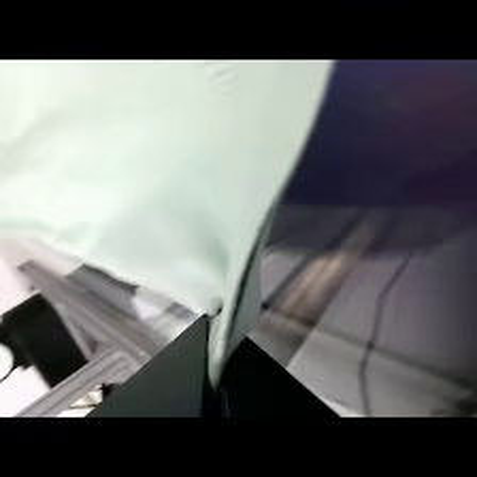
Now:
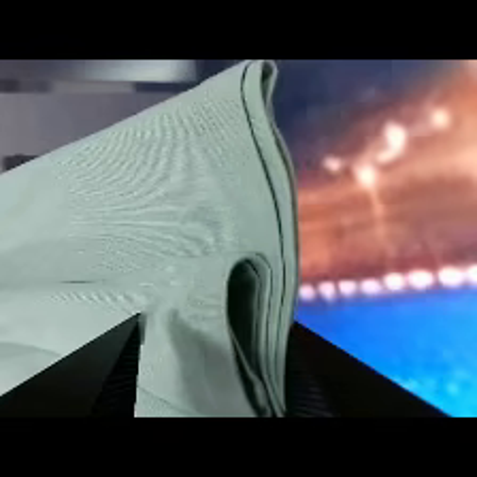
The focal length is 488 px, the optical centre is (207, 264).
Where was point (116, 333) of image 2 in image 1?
on the gripper
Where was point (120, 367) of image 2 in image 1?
on the gripper
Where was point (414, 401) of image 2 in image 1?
on the gripper
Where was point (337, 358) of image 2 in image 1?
on the gripper
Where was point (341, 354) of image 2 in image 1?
on the gripper
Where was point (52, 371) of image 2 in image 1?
on the gripper
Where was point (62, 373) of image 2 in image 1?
on the gripper
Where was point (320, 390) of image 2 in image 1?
on the gripper
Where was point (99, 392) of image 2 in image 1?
on the gripper
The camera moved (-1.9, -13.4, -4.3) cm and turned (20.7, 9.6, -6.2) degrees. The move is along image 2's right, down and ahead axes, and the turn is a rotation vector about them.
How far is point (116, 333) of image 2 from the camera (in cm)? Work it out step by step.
In image 1: it moves with the camera, so can't triangulate
Depth by eye ~ 17.6 cm
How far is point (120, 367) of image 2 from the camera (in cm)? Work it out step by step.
In image 1: it moves with the camera, so can't triangulate
Depth by eye ~ 16.5 cm
